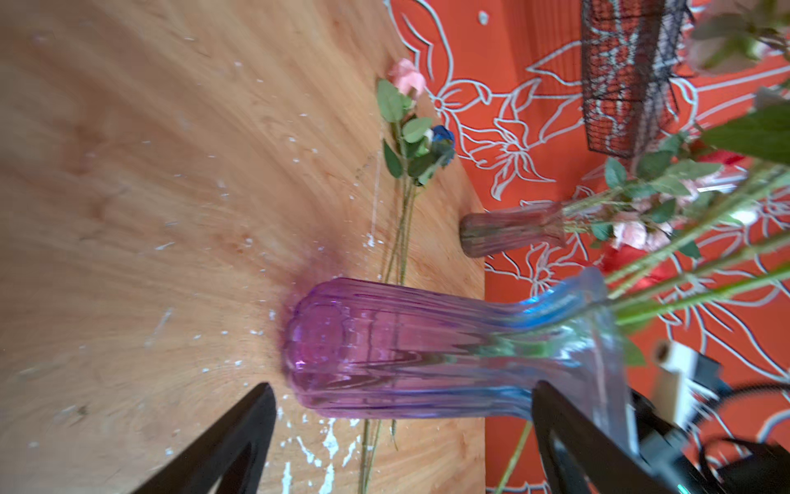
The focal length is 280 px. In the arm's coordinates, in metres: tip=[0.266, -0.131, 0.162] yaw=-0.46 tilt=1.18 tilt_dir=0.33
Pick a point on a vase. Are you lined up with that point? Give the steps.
Vase: pixel (393, 352)
Where the gripper would land if lowered straight down: (180, 363)
Offset right in the image ~ 0.078 m
Offset up in the image ~ 0.003 m
Image right, in the arm's axes = (cos(yaw), sin(yaw)) = (cos(-0.46), sin(-0.46)) = (0.896, -0.444)
Image up, in the arm's axes = (-sin(yaw), cos(yaw)) = (0.444, 0.896)
Move = offset right * image right + offset up * image up = 0.078 * (0.896, -0.444) + 0.003 * (0.444, 0.896) = (0.071, -0.032) m
Goal = tip + move = (0.266, -0.131) + (0.071, -0.032) = (0.337, -0.163) m
Distance to move = sqrt(0.071**2 + (-0.032)**2) = 0.078 m
Lined up (within 0.02 m)? 0.078 >= 0.02, so no
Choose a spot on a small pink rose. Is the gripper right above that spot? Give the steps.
Small pink rose: pixel (407, 78)
Where the gripper would land if lowered straight down: (180, 363)
Offset right in the image ~ 0.207 m
Offset up in the image ~ 0.338 m
Image right, in the arm's axes = (cos(yaw), sin(yaw)) = (cos(-0.46), sin(-0.46)) = (0.896, -0.444)
Image up, in the arm's axes = (-sin(yaw), cos(yaw)) = (0.444, 0.896)
Move = offset right * image right + offset up * image up = 0.207 * (0.896, -0.444) + 0.338 * (0.444, 0.896) = (0.336, 0.211) m
Goal = tip + move = (0.266, -0.131) + (0.336, 0.211) = (0.602, 0.080) m
Distance to move = sqrt(0.336**2 + 0.211**2) = 0.397 m
Lined up (within 0.02 m)? 0.397 >= 0.02, so no
